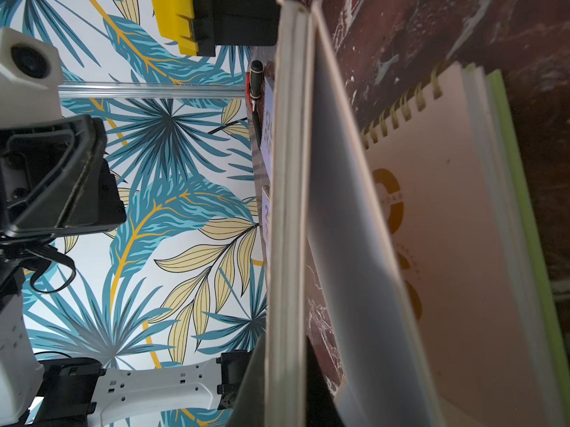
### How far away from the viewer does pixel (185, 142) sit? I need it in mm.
approx. 819 millimetres

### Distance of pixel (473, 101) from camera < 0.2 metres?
yep

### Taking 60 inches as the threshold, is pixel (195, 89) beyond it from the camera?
nope

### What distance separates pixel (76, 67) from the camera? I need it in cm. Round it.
approx. 69 centimetres

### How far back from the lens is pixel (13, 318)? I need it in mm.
approx. 266 millimetres

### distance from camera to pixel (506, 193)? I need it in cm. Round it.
approx. 9 centimetres

